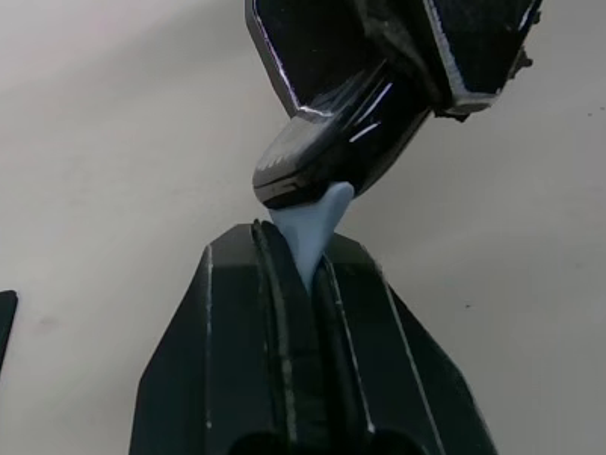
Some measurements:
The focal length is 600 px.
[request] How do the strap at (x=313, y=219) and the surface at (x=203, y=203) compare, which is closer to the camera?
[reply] the strap at (x=313, y=219)
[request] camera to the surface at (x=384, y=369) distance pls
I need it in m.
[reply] approx. 0.063m
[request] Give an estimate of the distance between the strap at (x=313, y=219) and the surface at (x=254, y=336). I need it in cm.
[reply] approx. 1.9cm
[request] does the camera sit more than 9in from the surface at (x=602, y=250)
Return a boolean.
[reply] false
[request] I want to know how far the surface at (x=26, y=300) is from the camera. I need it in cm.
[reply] approx. 20.2cm
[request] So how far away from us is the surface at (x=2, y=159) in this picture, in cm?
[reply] approx. 24.9cm
